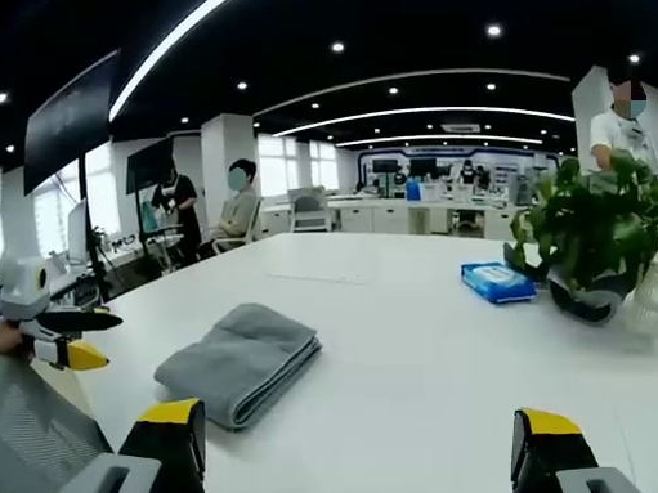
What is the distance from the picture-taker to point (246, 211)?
2102mm

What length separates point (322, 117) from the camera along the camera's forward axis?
5.131 meters

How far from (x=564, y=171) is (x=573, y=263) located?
19.3 cm

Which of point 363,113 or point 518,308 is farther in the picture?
point 363,113

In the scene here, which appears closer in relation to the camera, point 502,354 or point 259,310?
point 502,354

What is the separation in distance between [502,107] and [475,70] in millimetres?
1541

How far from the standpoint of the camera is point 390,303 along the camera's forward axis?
501 mm

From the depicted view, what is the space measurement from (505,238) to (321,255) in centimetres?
221.9

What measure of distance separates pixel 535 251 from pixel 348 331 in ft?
2.655

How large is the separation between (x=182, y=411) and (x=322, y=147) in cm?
624.0

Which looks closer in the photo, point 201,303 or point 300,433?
point 300,433

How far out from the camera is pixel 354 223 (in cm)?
287.3

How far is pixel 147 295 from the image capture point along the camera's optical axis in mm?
678

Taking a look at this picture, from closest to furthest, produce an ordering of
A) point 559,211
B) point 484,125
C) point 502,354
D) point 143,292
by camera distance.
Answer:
point 502,354 → point 559,211 → point 143,292 → point 484,125

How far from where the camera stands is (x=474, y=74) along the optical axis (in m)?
3.204

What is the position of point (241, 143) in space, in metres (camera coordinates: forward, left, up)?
(3.759, 1.334, 1.574)

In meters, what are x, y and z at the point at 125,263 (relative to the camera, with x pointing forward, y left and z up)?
(1.622, 1.537, -0.069)

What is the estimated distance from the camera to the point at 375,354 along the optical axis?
344 millimetres

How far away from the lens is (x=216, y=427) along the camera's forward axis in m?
0.226

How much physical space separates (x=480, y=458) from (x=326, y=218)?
2.799m

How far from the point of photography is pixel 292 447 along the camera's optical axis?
0.202 meters

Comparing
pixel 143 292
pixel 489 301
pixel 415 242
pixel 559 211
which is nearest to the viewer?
pixel 559 211

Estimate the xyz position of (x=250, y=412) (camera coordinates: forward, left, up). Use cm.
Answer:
(23.9, 8.8, -17.1)
